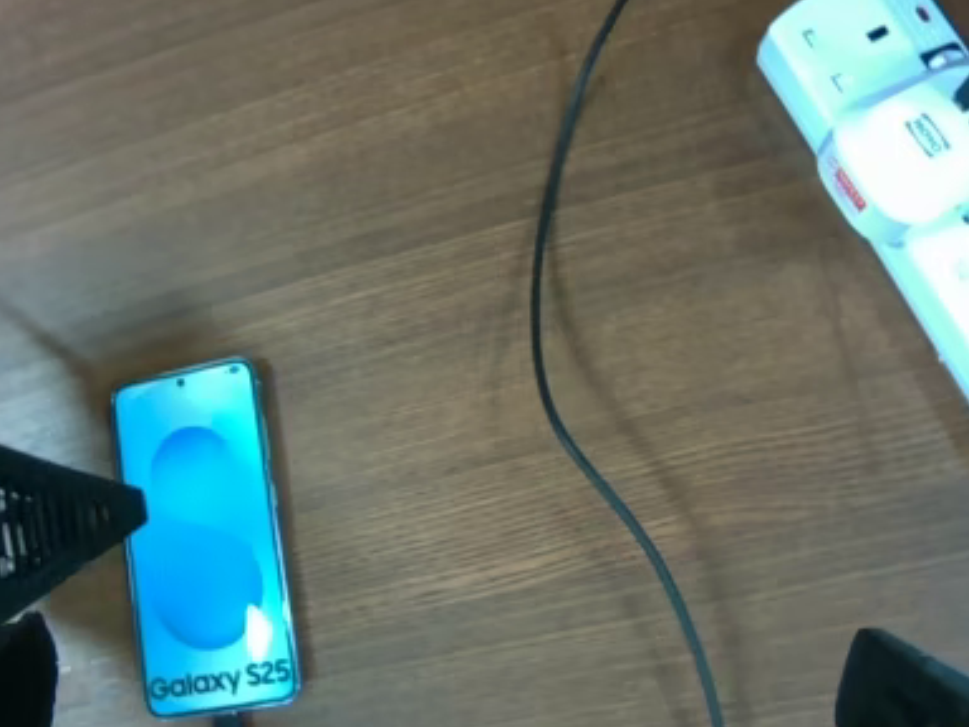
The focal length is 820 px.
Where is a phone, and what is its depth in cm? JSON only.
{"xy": [210, 596], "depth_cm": 34.5}
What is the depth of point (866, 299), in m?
0.33
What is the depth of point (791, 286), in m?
0.34
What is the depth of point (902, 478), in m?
0.32
